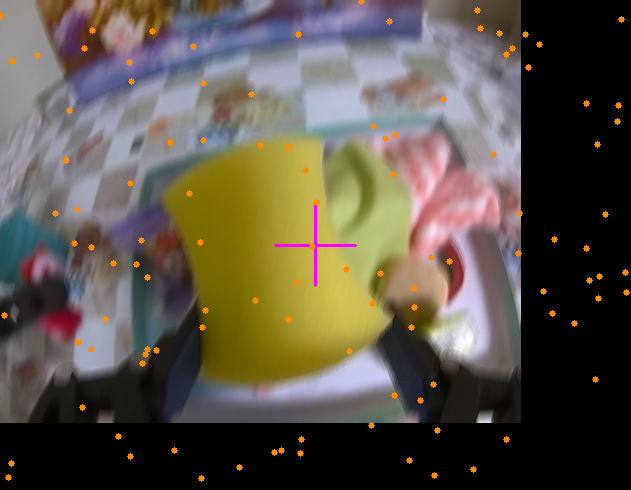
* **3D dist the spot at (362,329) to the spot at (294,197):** 5cm
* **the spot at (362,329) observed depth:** 8cm
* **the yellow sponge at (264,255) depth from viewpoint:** 10cm
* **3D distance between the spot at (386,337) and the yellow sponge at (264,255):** 6cm
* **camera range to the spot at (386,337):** 9cm
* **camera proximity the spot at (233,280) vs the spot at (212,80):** the spot at (233,280)
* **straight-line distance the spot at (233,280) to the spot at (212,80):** 32cm
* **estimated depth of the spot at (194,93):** 35cm
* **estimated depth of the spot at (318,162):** 11cm
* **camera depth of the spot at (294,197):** 10cm
